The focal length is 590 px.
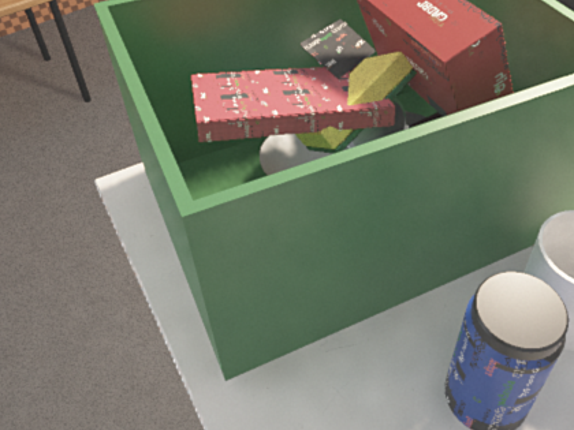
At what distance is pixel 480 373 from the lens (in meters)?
0.430

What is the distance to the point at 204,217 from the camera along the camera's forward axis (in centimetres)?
38.5

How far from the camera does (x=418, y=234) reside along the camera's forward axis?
0.506m

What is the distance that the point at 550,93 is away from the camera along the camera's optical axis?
443 mm

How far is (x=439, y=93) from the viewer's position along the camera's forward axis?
0.526 meters

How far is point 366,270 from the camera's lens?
0.512 m

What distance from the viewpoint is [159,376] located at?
1.550 meters

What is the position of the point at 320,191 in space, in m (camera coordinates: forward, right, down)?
(0.413, 0.024, -0.017)

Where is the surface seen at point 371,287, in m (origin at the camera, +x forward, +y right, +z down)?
(0.534, 0.077, 0.065)

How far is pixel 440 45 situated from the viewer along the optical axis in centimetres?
47.5

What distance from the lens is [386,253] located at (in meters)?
0.505
